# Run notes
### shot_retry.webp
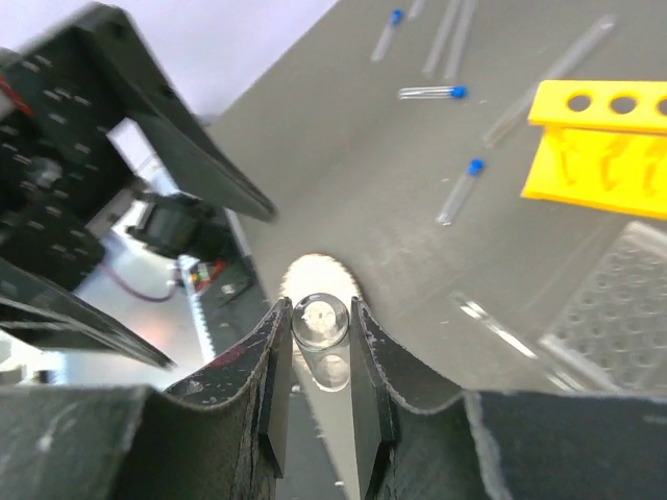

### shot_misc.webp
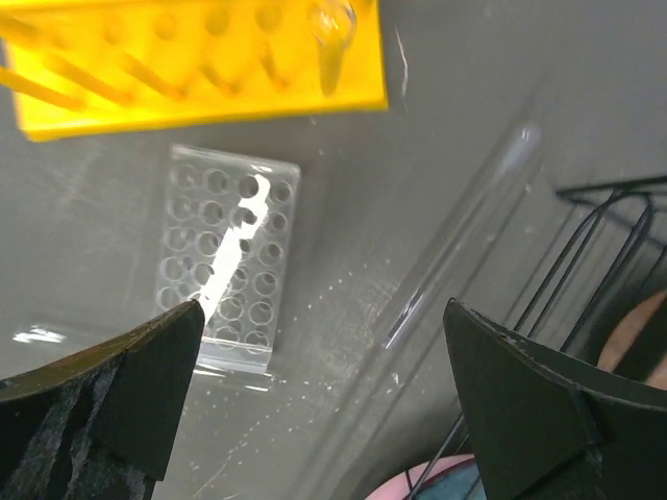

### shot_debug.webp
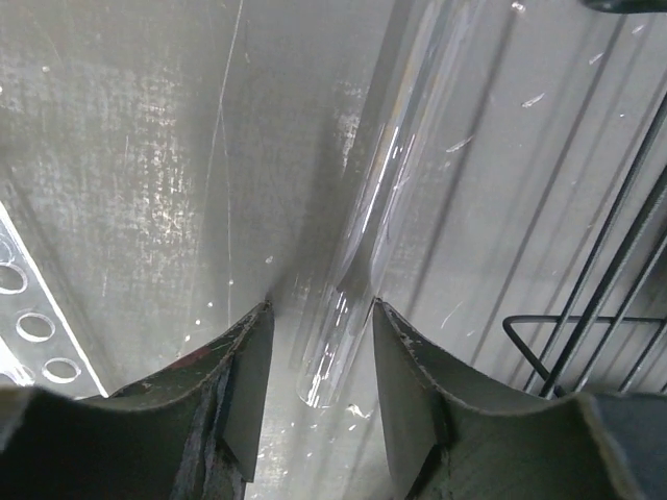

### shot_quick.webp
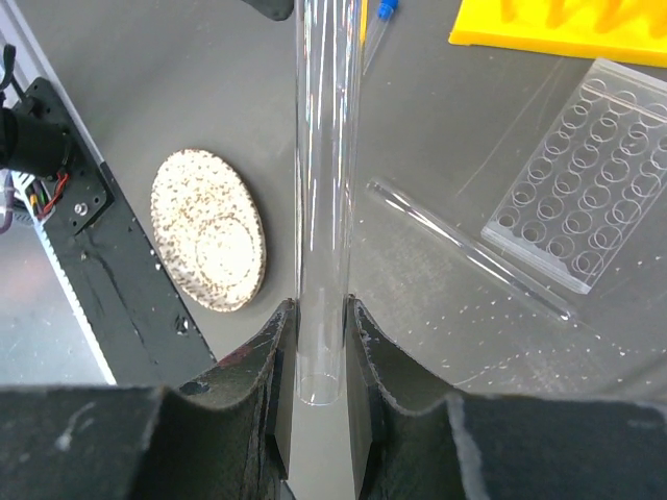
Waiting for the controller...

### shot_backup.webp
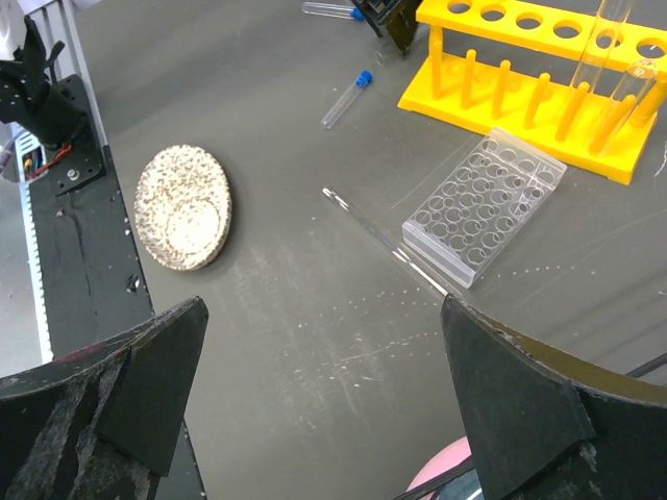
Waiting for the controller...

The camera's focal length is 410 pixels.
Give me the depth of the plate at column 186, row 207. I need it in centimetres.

45.8

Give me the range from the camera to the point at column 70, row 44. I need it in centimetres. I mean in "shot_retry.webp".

18.3

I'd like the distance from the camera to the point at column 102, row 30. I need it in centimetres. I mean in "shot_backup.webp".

62.2

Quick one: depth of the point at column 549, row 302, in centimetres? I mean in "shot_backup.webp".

34.8

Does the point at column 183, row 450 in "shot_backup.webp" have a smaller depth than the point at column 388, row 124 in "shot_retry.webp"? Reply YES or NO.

YES

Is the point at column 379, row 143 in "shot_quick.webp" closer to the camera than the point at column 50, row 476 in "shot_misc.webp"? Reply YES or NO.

NO

